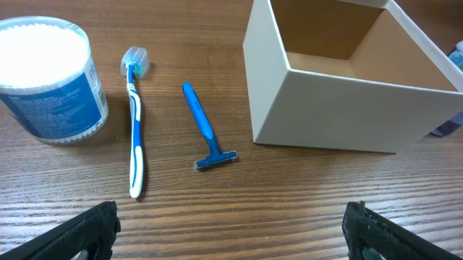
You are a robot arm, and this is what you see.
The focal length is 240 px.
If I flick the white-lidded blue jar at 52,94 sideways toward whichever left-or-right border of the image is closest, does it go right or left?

left

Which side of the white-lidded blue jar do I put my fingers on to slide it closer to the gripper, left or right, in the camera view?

left

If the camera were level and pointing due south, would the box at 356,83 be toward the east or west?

west

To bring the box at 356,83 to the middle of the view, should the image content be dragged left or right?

left

